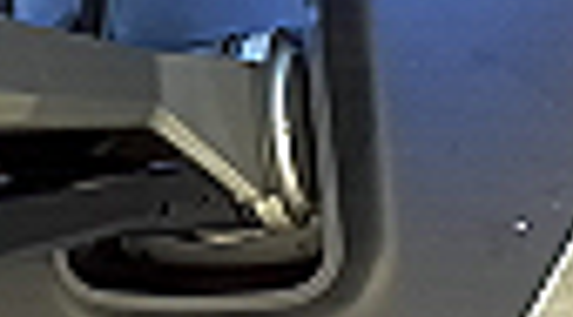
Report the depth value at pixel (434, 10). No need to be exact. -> About 15 inches
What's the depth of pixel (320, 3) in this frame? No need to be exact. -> About 15 inches
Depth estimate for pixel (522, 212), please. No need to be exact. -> About 14 inches
